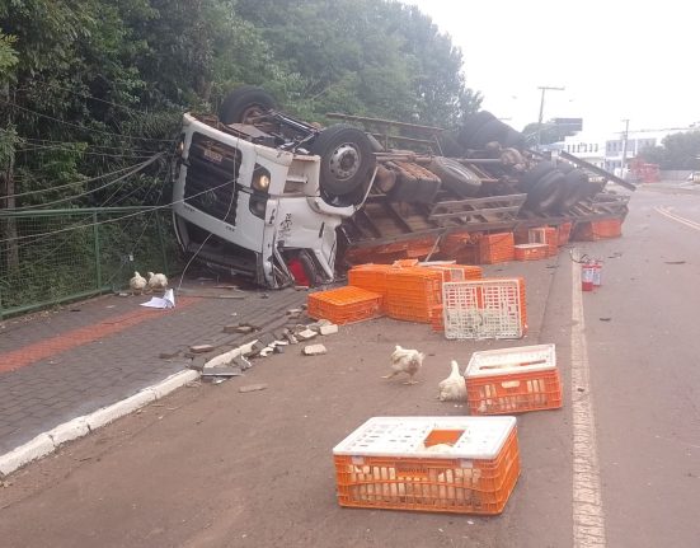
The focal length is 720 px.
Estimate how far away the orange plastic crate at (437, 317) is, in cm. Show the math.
Edges: (436, 304), (437, 331)
Real size: about 33.3 cm
Size in pixels = sqrt((437 - 436)^2 + (331 - 304)^2) = 27 px
Distance = focal length * real size / size in pixels = 720 * 33.3 / 27 = 888.0 cm
